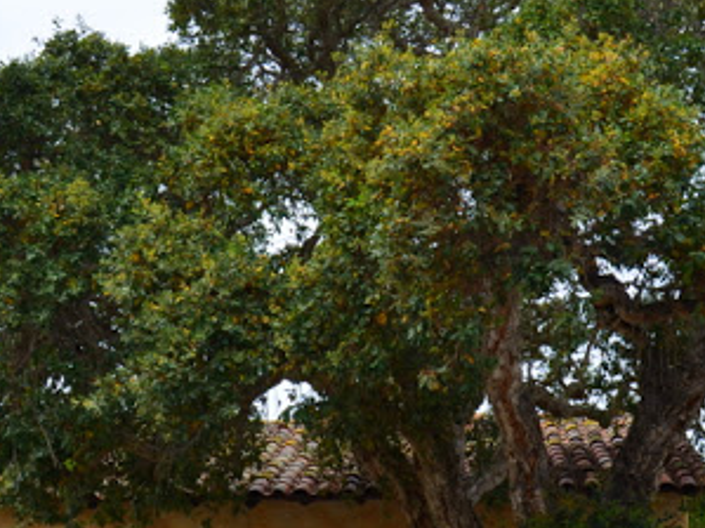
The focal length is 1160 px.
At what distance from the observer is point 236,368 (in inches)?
423

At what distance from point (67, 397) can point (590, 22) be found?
6.91 metres

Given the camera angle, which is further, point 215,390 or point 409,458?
point 409,458

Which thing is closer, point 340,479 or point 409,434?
point 409,434

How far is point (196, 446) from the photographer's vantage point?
12261 millimetres

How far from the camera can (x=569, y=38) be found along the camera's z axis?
34.0 feet

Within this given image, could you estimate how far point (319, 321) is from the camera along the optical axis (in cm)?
1063

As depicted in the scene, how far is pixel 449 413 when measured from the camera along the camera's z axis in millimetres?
12342

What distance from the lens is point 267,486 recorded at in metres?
15.7

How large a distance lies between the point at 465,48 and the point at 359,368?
10.1ft

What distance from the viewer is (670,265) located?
33.6ft

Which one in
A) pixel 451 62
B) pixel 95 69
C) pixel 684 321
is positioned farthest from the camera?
pixel 95 69

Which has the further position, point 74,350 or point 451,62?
point 74,350

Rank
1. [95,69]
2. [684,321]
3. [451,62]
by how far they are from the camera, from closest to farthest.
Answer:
[451,62] → [684,321] → [95,69]

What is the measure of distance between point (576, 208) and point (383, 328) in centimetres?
226

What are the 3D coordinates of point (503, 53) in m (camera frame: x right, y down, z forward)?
(1.22, -1.70, 9.38)

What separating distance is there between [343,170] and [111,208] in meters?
3.03

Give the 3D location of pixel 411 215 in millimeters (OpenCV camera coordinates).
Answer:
(476, -386, 9339)

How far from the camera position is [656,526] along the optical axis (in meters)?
11.3

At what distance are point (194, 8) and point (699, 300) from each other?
7726mm

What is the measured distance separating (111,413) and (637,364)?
19.0 feet

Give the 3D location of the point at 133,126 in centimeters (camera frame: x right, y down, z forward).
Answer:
(-257, -161, 1382)

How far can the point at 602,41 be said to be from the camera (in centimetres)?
1080
